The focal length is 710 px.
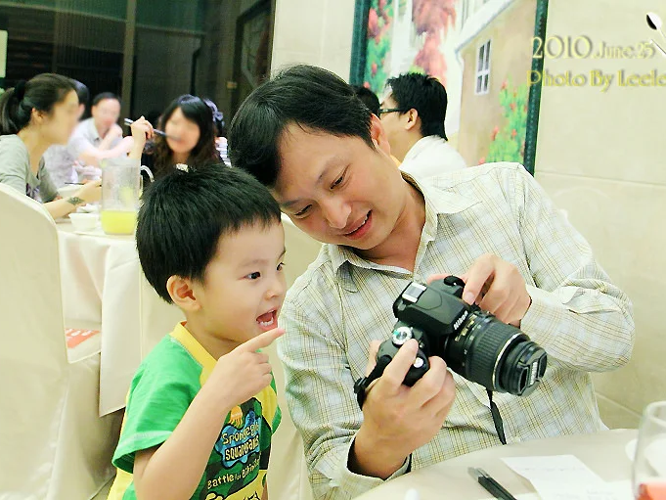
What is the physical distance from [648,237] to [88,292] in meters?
1.78

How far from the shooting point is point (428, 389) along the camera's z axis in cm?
79

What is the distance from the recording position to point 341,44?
4856 mm

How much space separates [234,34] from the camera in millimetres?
5590

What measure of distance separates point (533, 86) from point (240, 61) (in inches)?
147

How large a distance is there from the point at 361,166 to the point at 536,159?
120cm

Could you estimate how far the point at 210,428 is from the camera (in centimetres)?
91

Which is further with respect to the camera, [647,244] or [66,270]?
[66,270]

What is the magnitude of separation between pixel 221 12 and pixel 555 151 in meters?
4.17

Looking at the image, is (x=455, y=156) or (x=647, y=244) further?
(x=455, y=156)

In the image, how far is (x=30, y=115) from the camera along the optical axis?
311 cm

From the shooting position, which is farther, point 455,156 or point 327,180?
point 455,156

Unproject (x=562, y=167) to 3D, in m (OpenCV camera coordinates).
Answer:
(0.65, -0.23, 2.01)

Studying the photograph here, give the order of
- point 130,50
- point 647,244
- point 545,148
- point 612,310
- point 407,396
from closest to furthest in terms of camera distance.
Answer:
1. point 407,396
2. point 612,310
3. point 647,244
4. point 545,148
5. point 130,50

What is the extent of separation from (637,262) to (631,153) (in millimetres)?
260

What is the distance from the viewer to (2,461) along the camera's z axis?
1.96 meters

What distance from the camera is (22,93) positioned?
3.17 metres

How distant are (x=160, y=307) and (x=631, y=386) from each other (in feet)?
3.83

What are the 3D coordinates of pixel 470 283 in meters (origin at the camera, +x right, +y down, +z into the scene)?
(0.17, 0.04, 0.89)

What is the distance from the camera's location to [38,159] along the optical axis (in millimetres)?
3222

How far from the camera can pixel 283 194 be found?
3.71 ft

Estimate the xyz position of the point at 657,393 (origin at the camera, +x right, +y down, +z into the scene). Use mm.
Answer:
(724, 321, 1597)

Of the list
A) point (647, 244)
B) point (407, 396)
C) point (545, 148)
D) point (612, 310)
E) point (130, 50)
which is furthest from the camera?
point (130, 50)
